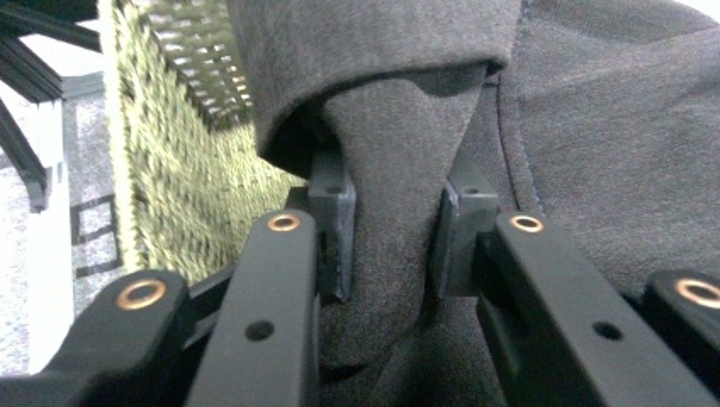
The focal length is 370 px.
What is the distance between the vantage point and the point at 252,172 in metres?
0.26

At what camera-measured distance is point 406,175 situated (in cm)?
8.5

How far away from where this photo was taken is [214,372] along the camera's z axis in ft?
0.15

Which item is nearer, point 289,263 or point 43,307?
point 289,263

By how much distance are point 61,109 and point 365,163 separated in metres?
1.26

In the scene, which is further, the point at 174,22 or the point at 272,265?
the point at 174,22

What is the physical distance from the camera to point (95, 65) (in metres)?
1.06

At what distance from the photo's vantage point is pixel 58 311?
0.83 meters

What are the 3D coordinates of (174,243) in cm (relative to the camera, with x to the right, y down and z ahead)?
(-8.1, 1.7, 16.1)

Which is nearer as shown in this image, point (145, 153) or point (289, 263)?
point (289, 263)

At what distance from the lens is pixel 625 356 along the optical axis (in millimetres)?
48

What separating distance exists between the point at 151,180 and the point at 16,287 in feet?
3.26

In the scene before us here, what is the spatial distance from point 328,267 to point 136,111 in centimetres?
13.1

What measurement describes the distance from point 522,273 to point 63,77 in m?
1.36

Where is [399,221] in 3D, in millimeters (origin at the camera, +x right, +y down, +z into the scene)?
(9, 4, 86)

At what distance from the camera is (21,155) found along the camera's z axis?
0.87m

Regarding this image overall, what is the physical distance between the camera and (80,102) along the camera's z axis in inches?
39.84
